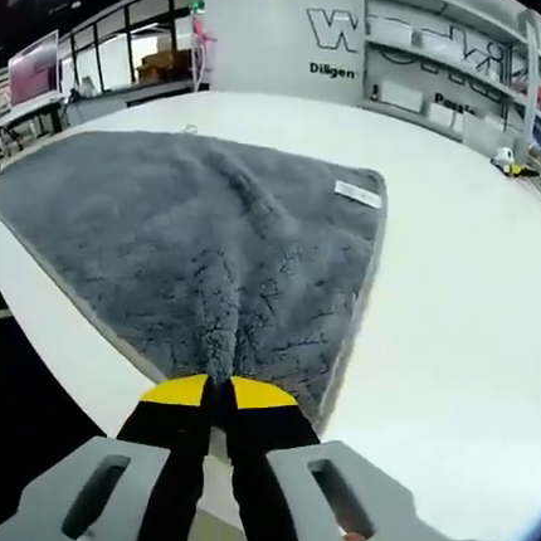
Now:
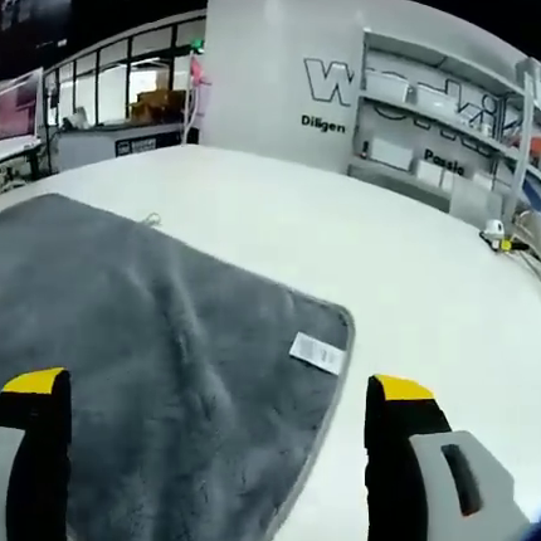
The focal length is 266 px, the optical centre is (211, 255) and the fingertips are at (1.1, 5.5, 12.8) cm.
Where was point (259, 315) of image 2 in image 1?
[301, 172]
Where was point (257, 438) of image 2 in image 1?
[321, 240]
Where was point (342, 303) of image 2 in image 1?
[370, 168]
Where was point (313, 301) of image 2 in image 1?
[344, 168]
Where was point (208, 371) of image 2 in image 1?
[269, 195]
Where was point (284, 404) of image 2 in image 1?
[338, 220]
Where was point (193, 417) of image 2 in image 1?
[262, 220]
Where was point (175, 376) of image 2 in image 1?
[239, 203]
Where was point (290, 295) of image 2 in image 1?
[323, 163]
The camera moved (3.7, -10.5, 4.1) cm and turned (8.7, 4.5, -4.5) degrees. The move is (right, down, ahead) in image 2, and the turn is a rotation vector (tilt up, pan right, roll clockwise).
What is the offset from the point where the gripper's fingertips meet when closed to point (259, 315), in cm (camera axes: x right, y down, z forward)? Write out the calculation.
Same point in image 1: (301, 172)
Lens distortion: too large to triangulate
Depth ≈ 26.6 cm
Right of the camera ≈ 5.0 cm
Down from the camera ≈ 6.2 cm
Offset = (right, down, depth) - fingertips = (5.0, 6.2, 26.6) - (1.1, 5.5, 12.8) = (3.9, 0.7, 13.8) cm
Between the fingers? no
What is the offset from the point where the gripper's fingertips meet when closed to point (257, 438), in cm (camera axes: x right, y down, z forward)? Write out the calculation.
Same point in image 1: (321, 240)
Lens distortion: too large to triangulate
Depth ≈ 15.1 cm
Right of the camera ≈ 3.2 cm
Down from the camera ≈ 12.7 cm
Offset = (right, down, depth) - fingertips = (3.2, 12.7, 15.1) - (1.1, 5.5, 12.8) = (2.1, 7.2, 2.3) cm
Between the fingers? no
